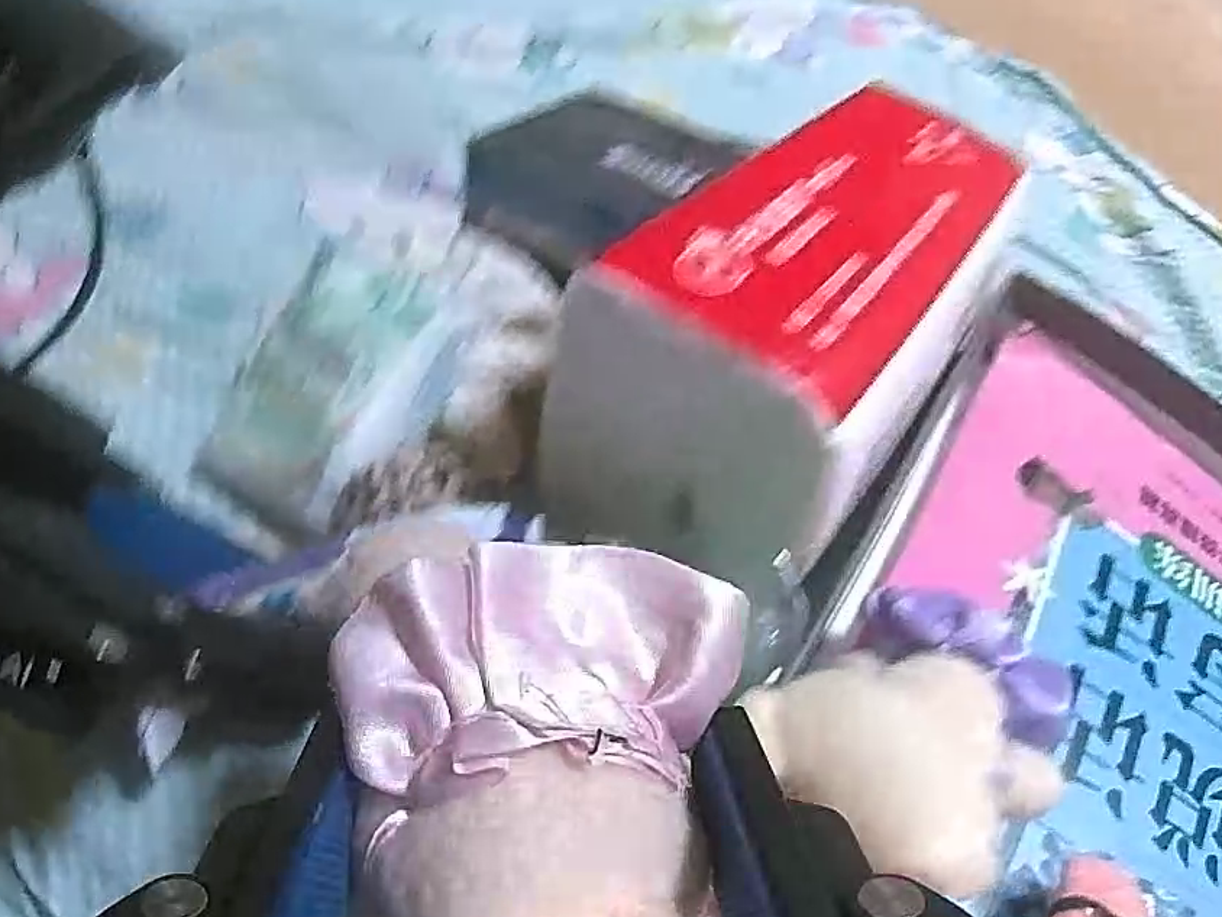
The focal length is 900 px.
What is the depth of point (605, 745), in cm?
10.0
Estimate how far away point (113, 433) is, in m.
0.264
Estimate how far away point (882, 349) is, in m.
0.191
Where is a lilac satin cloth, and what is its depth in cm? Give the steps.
Pixel: (603, 652)
Endpoints: (342, 715), (743, 635)
Span in the image = √((743 - 342)² + (715 - 635)²) = 409 px
Real span ≈ 5.1 cm
Distance = focal length × real span / span in the image = 900 × 5.1 / 409 = 11.2 cm
